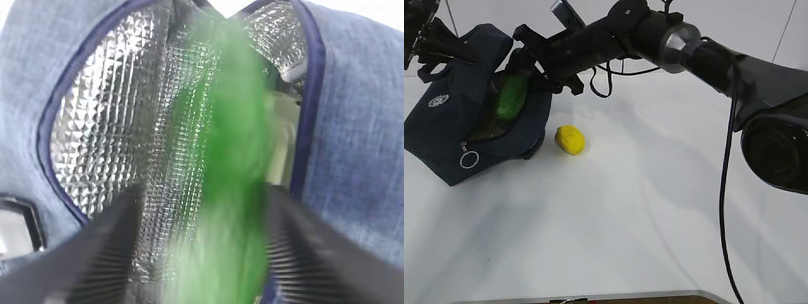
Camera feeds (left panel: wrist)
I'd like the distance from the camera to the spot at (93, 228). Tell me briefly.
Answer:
Estimated at 8.6 centimeters.
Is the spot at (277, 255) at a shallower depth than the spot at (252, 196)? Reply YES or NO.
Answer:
YES
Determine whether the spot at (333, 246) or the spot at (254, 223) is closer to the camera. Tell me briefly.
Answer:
Pretty sure it's the spot at (333, 246).
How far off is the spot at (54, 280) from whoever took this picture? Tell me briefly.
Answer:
6.3 centimeters.
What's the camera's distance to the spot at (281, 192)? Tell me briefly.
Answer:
Somewhere near 10.5 centimeters.
